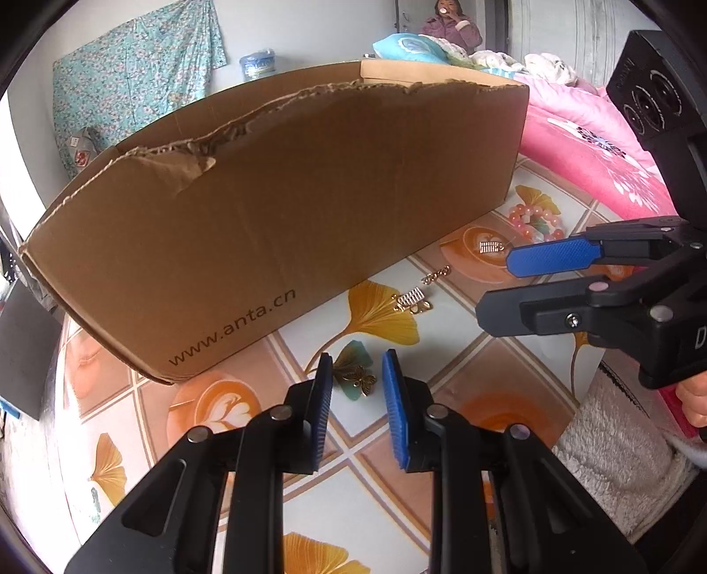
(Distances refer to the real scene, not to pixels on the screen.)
Going straight from the spot at pixel (x=309, y=360) to the spot at pixel (x=382, y=137) covers 11 cm.
Along the camera's viewing axis, the spot at pixel (x=201, y=179) is 7 cm out.
In the depth comparison of the spot at pixel (x=446, y=248) and the spot at pixel (x=468, y=460), the closer one is the spot at pixel (x=468, y=460).
